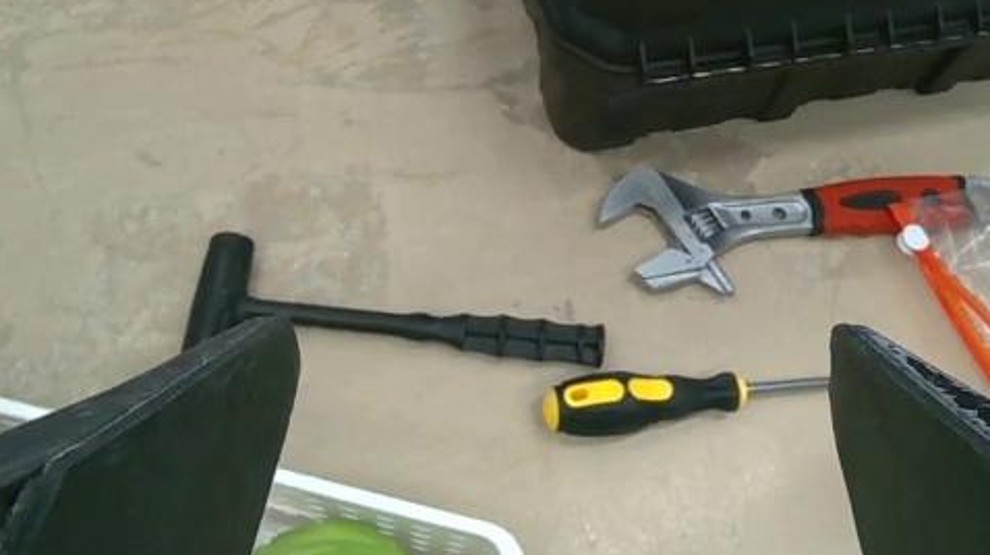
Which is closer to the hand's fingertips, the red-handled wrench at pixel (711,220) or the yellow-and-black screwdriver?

The yellow-and-black screwdriver.

